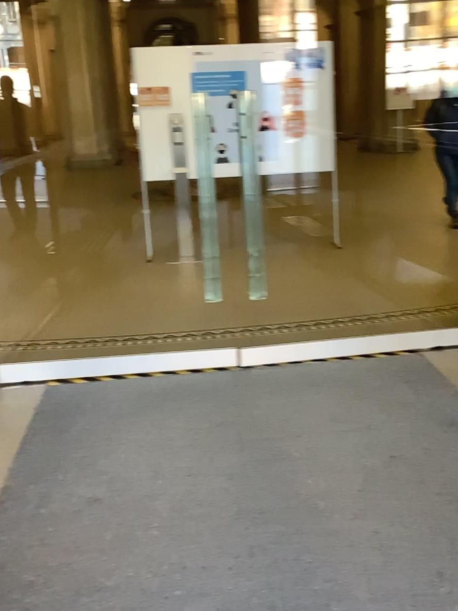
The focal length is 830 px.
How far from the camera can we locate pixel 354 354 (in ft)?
15.2

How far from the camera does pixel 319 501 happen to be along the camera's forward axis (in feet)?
10.2

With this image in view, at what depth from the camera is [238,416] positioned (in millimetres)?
3951

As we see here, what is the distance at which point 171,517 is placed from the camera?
306 cm

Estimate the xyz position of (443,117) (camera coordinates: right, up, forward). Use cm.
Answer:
(123, 108, 465)

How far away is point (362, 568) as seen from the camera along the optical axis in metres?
2.67

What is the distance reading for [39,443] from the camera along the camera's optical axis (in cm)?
376

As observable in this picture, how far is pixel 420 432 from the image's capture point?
11.9 ft

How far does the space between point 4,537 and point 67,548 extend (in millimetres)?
258

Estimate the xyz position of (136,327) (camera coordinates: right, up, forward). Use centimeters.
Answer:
(-55, -13, 497)

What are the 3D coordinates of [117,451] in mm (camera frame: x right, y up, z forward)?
(-481, -631, 3631)

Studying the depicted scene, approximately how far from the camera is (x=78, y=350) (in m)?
4.77

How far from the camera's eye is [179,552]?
9.29 feet
